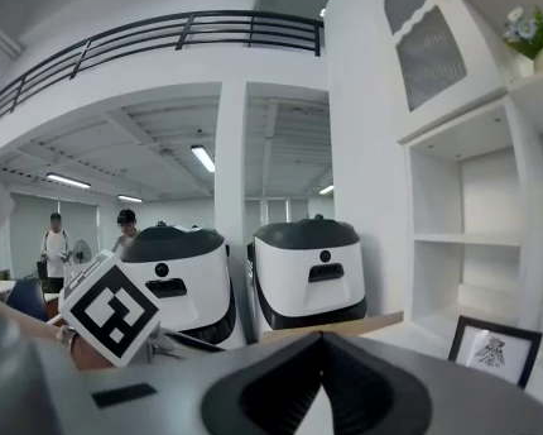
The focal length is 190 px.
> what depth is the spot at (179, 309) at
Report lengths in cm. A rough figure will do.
73 centimetres
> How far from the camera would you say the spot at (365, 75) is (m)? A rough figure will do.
0.95 metres
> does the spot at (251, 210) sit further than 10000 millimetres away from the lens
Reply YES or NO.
NO
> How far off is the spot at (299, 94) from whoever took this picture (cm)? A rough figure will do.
173 centimetres
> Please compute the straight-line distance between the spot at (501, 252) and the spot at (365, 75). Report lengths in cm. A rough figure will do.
121 centimetres
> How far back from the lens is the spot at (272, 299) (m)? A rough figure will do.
0.78 metres
